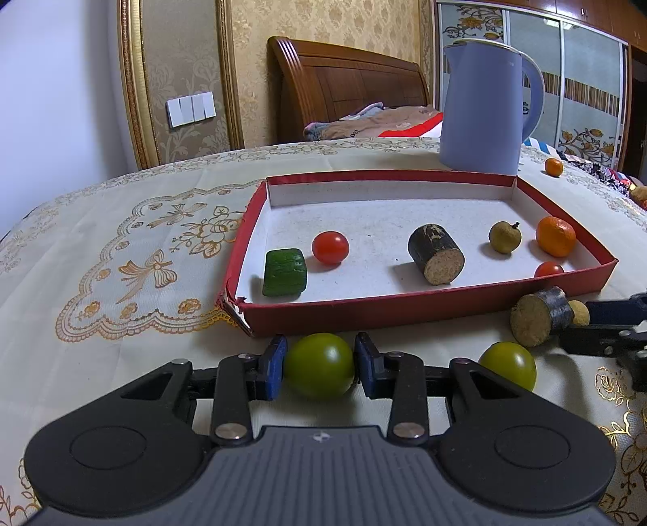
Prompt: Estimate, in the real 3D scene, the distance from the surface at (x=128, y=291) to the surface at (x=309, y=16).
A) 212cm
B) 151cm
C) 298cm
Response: B

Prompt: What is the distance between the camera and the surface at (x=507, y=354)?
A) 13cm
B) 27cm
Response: A

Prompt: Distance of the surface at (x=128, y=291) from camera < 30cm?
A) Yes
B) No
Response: A

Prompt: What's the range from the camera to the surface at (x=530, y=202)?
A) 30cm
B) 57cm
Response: A

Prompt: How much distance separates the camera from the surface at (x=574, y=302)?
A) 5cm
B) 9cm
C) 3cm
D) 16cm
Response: D

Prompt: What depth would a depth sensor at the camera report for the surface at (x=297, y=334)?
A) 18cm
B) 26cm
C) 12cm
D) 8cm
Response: A

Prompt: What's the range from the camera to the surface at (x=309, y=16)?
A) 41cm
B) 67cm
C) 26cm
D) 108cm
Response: D

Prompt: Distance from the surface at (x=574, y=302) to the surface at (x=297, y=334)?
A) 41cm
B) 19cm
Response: B

